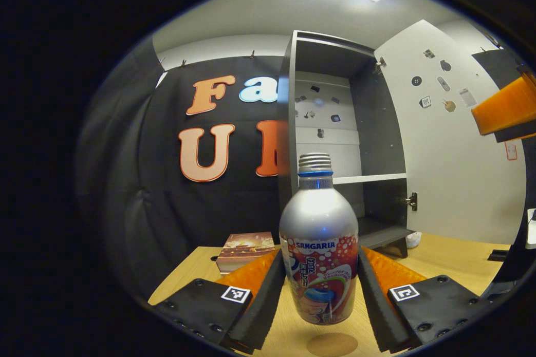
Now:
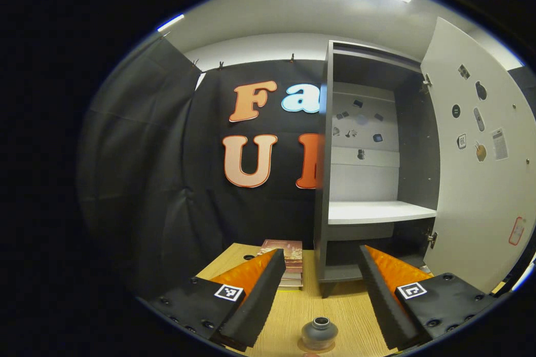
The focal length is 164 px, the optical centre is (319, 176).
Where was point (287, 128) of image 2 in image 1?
[244, 117]
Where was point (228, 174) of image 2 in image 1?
[185, 169]
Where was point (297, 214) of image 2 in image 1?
[261, 205]
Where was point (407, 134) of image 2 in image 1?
[364, 113]
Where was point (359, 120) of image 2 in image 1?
[316, 103]
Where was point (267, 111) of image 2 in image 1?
[224, 102]
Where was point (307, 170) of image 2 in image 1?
[266, 157]
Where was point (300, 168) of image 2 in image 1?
[259, 156]
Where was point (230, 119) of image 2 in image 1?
[188, 112]
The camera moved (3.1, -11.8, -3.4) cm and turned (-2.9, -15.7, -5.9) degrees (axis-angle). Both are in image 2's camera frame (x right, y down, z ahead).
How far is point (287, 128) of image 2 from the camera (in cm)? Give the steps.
Match in image 1: (244, 117)
Lens distortion: too large to triangulate
Depth by eye ≈ 78.2 cm
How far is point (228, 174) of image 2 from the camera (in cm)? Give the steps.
Match in image 1: (185, 169)
Lens distortion: too large to triangulate
Depth by eye ≈ 78.1 cm
